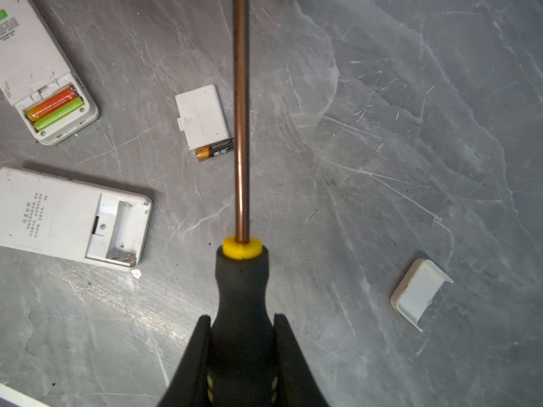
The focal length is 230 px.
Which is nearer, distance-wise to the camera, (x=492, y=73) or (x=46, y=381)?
(x=46, y=381)

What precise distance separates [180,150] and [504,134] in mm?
341

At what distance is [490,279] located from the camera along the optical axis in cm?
26.7

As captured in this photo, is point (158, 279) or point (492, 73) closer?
point (158, 279)

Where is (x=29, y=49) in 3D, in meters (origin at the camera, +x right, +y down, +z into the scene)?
(-0.205, -0.123, 0.165)

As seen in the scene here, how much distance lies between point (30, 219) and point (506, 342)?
1.496ft

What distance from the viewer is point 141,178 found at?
19.6 centimetres

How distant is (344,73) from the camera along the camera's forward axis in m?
0.241

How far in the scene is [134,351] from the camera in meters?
0.189

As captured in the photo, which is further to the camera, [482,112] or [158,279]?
[482,112]

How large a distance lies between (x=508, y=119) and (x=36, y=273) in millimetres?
490

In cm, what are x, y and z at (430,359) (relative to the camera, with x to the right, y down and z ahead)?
(15.2, 14.2, 24.9)

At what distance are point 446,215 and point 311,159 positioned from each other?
0.151m

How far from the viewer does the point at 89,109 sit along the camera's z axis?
0.176 meters

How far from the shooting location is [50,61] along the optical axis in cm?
16.8

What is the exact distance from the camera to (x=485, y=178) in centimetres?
27.1

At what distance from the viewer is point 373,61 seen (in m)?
0.249

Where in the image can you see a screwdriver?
(241, 278)
